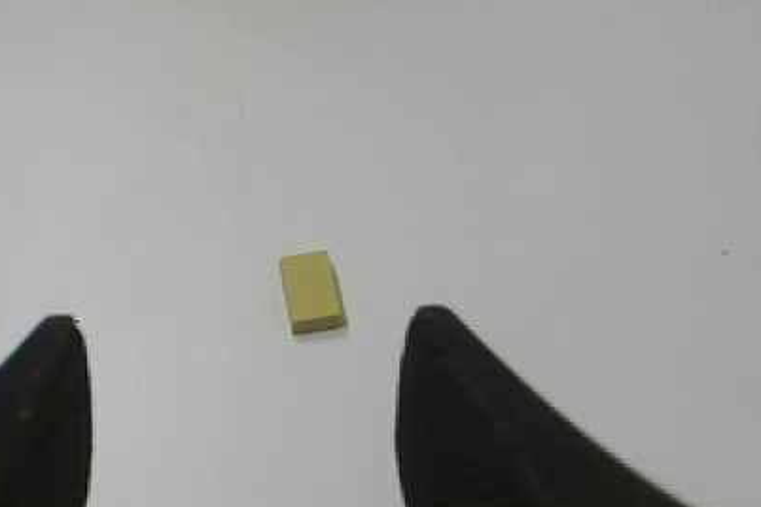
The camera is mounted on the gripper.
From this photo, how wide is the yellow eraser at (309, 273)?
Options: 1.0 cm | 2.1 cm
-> 2.1 cm
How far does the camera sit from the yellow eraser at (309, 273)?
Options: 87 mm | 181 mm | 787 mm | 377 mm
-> 377 mm
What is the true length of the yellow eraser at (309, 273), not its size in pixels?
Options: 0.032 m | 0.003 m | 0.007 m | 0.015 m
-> 0.032 m
